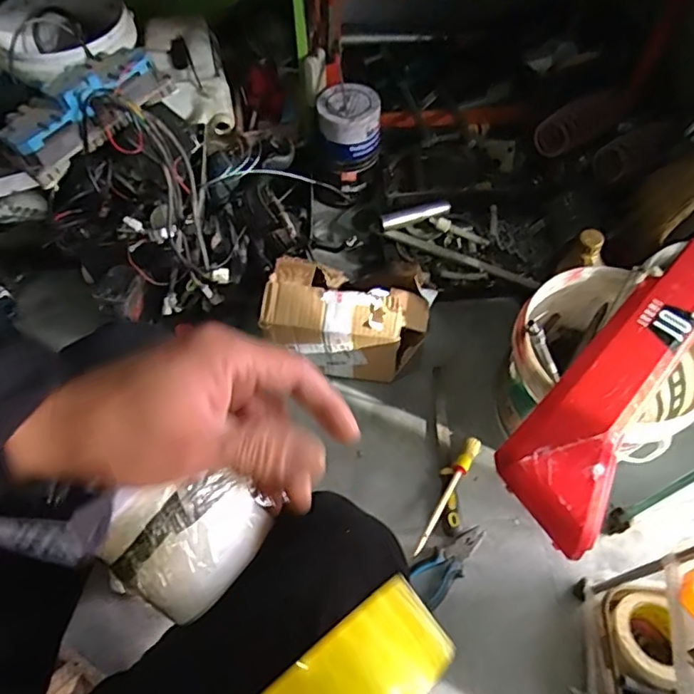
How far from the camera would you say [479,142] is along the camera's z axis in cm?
126.0

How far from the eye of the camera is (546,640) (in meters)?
0.803

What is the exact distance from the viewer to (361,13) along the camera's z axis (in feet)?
4.442

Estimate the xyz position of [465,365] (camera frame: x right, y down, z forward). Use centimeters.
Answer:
(22.0, 3.4, 103.6)

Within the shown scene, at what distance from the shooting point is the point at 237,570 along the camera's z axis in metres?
0.396

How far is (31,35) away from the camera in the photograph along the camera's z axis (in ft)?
3.697

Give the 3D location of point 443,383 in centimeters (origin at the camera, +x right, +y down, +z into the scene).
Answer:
(17.6, 6.7, 102.3)

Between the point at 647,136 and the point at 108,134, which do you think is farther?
the point at 647,136

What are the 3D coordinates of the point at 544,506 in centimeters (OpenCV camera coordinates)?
(23.8, 19.3, 67.4)

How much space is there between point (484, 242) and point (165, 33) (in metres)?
0.786

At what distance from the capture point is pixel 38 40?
1144 mm

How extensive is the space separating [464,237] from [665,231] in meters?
0.360

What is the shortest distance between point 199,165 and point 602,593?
1012 mm

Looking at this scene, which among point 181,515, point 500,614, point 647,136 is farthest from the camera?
point 647,136

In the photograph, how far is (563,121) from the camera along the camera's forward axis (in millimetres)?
1162

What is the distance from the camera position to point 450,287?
110.4 centimetres

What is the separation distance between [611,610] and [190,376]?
743mm

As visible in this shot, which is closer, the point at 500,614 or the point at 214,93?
the point at 500,614

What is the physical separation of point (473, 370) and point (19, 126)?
889mm

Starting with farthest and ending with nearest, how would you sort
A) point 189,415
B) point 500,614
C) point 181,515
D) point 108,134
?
point 108,134
point 500,614
point 181,515
point 189,415

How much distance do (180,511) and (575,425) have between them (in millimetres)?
508

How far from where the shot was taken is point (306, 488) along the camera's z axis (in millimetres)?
286
